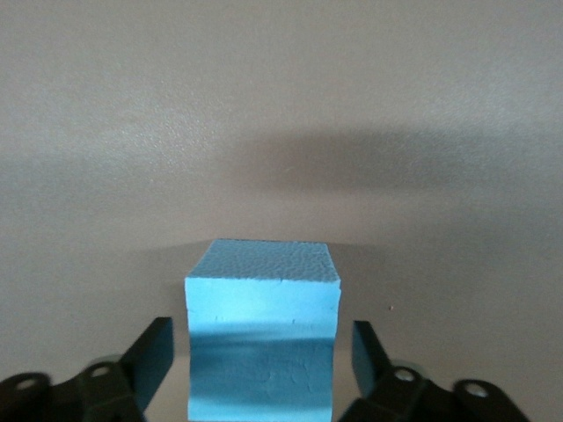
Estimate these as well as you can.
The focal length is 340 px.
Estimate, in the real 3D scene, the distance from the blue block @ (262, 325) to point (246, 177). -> ~80 mm.
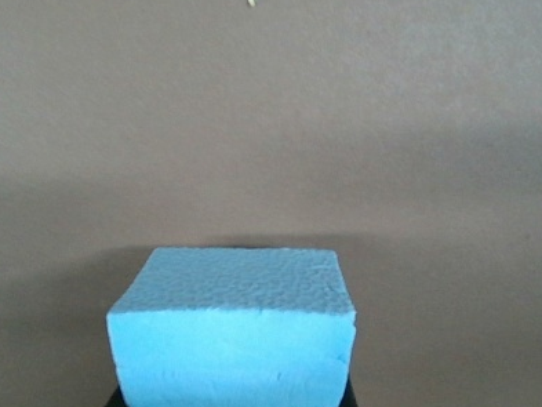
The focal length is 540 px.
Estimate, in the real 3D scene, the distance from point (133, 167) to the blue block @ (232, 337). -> ~98 mm.
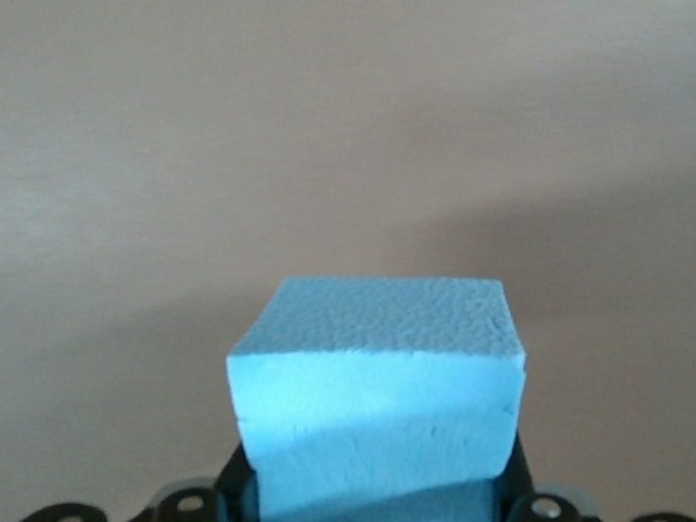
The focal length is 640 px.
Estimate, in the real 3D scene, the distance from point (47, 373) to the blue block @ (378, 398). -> ~232 mm.
